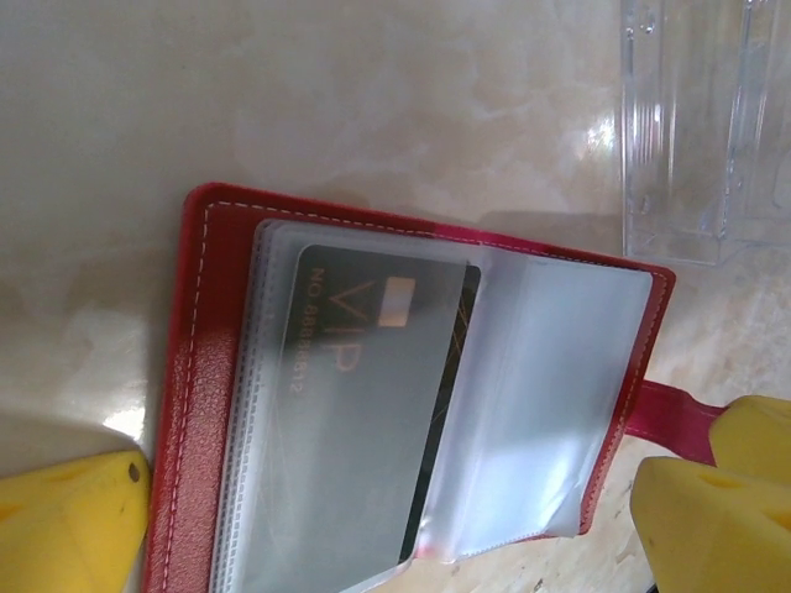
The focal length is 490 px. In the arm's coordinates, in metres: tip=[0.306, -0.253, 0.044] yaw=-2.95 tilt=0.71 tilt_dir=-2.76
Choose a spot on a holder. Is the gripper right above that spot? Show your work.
Holder: pixel (705, 124)
Going straight down, the gripper lands at: (342, 438)
Error right in the picture ≈ 0.186 m
Error up in the picture ≈ 0.068 m
Picture right, in the arm's axes = (cos(yaw), sin(yaw)) = (cos(-2.95), sin(-2.95)) = (-0.982, -0.190)
Picture up, in the arm's axes = (-sin(yaw), cos(yaw)) = (0.190, -0.982)
Move = error right × picture right + error up × picture up = 0.186 × (-0.982, -0.190) + 0.068 × (0.190, -0.982) = (-0.170, -0.102) m
New position = tip + move = (0.306, -0.253) + (-0.170, -0.102) = (0.136, -0.355) m
Distance to move = √((-0.170)² + (-0.102)²) = 0.198 m
Lined up (within 0.02 m)? 0.198 ≥ 0.02, so no
